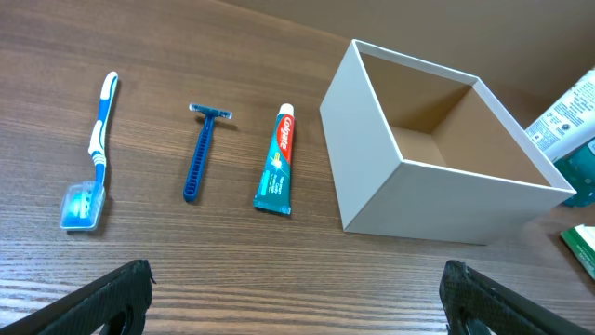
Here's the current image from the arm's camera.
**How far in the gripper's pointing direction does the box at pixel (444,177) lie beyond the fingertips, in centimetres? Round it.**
roughly 13 cm

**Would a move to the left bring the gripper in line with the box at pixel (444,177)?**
nope

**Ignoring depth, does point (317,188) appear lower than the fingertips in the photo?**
nope

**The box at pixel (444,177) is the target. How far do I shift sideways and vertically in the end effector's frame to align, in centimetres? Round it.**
11 cm to the right, 4 cm down

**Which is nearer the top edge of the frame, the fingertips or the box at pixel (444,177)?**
the box at pixel (444,177)

